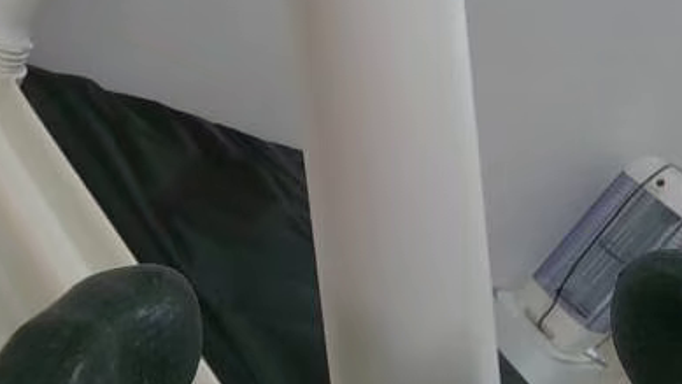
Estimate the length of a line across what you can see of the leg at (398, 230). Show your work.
True size ~ 3.3 cm
Edge pixels: (314, 239), (485, 222)
Size in the image = sqrt((485 - 314)**2 + (239 - 222)**2) = 172 px
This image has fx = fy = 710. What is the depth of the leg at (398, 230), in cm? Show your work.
Distance = focal length * true size / size in the image = 710 * 3.3 / 172 = 13.6 cm
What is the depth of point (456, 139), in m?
0.136
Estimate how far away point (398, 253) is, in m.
0.130
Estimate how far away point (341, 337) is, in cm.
13.4
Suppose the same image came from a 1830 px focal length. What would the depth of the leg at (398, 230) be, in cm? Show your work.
Distance = focal length * true size / size in the image = 1830 * 3.3 / 172 = 35.1 cm
